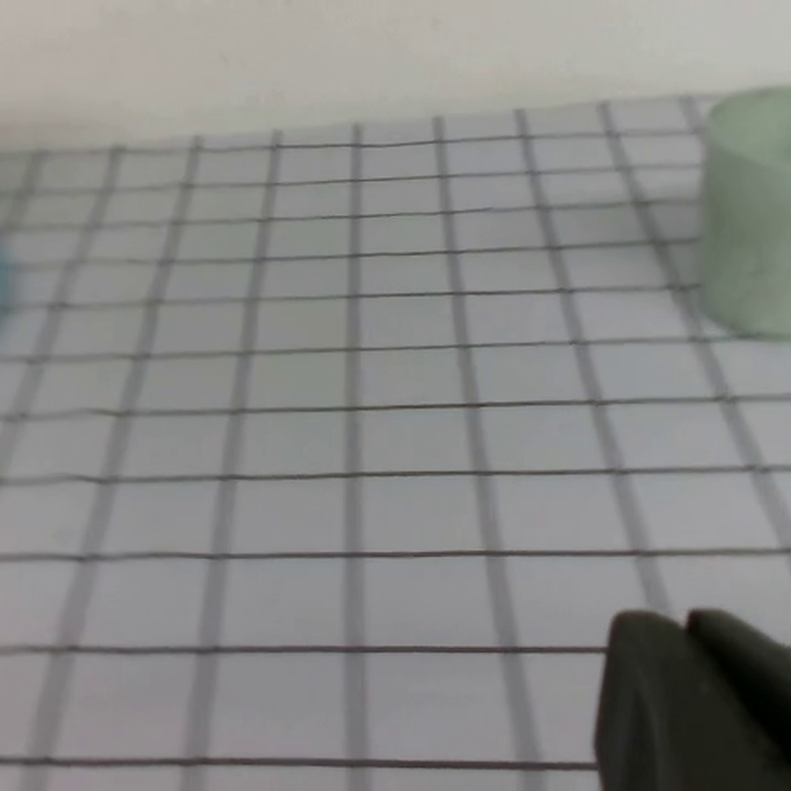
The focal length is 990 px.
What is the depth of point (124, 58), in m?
0.541
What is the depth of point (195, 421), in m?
0.387
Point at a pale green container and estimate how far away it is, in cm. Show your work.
Position in the image: (757, 211)
Endpoints: (753, 91), (753, 335)
Span in pixels = 335 - 91 = 244 px
Physical span ≈ 9.5 cm
Depth = focal length × physical span / span in pixels = 990 × 9.5 / 244 = 38.5 cm
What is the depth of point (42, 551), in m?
0.344
